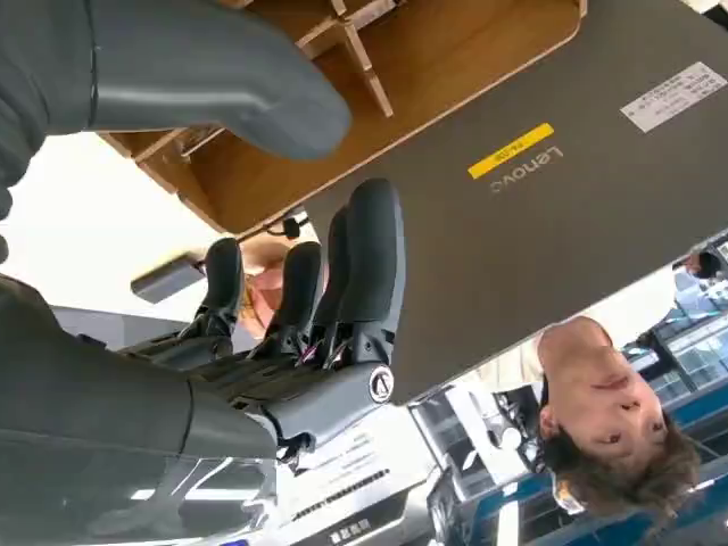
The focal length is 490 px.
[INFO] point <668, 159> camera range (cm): 36
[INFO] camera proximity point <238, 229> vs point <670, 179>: point <238, 229>
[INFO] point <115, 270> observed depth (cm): 48
